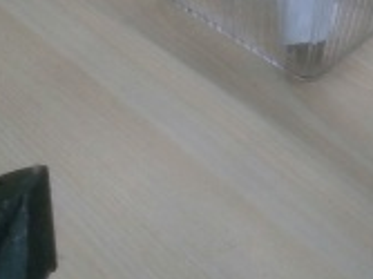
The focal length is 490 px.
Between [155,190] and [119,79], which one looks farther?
[119,79]

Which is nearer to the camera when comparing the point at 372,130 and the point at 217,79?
the point at 372,130

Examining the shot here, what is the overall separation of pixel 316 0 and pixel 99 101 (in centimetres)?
10.0

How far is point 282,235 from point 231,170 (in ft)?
0.108

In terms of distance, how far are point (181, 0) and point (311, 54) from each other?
79 mm

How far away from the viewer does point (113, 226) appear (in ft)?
0.584

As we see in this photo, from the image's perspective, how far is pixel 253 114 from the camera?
20.4 cm

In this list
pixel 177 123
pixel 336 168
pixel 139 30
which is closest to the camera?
pixel 336 168

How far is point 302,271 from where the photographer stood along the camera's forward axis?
0.530ft

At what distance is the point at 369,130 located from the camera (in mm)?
194

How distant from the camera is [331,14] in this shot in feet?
0.600

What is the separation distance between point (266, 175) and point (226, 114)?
3.4 cm

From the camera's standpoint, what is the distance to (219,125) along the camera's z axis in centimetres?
20.2

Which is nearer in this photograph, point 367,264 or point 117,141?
point 367,264

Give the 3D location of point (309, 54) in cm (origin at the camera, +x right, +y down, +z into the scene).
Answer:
(5.0, -3.5, 20.0)

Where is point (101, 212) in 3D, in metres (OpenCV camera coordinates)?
(-0.032, 0.028, 0.182)

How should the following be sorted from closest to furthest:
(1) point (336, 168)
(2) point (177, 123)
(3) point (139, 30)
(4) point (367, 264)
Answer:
(4) point (367, 264) < (1) point (336, 168) < (2) point (177, 123) < (3) point (139, 30)

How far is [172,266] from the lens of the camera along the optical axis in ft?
0.547

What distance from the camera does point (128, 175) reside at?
0.191m

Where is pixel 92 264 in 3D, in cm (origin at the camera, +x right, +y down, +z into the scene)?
(-3.3, 4.4, 17.0)

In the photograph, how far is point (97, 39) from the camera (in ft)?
0.790

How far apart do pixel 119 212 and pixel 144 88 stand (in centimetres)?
6.3

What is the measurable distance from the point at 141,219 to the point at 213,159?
1.47 inches
